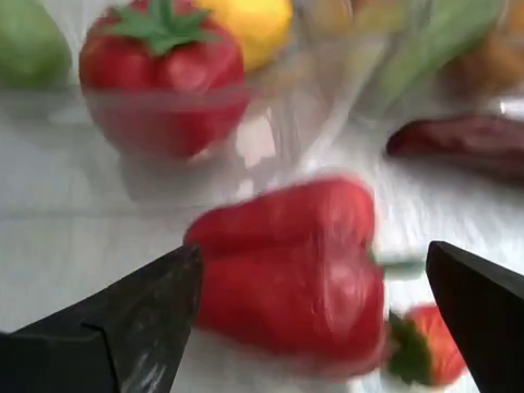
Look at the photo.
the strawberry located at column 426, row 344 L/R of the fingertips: Right.
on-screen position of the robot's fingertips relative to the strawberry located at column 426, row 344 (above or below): Above.
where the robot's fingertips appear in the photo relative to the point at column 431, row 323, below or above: Above.
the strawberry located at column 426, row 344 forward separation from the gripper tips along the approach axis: 1.4 centimeters.
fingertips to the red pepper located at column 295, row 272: 0.8 centimeters.
